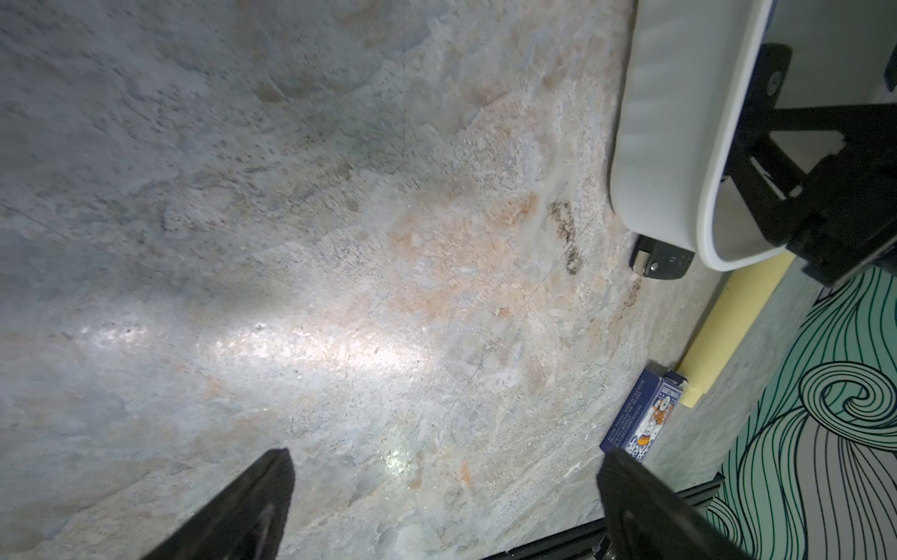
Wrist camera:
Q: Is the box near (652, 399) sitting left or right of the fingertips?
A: Right.
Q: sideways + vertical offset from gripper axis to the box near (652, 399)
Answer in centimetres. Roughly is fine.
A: Right: 20 centimetres, down: 14 centimetres.
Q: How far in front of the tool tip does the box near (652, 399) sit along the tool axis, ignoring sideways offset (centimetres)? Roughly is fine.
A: 16 centimetres.
